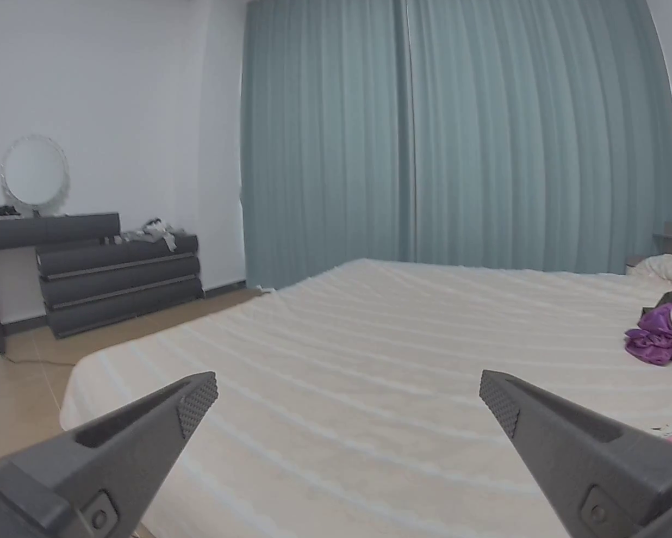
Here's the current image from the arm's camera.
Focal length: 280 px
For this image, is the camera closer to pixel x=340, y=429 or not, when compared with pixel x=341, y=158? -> yes
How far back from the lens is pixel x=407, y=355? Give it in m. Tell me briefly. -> Approximately 0.58 m.
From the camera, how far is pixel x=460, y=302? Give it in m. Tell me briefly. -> About 0.88 m from the camera.
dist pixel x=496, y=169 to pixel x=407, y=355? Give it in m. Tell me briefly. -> About 1.43 m.
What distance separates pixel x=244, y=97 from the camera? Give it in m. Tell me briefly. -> Looks like 2.25 m.
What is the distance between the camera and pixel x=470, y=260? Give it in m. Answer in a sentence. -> The camera is 1.65 m from pixel x=470, y=260.
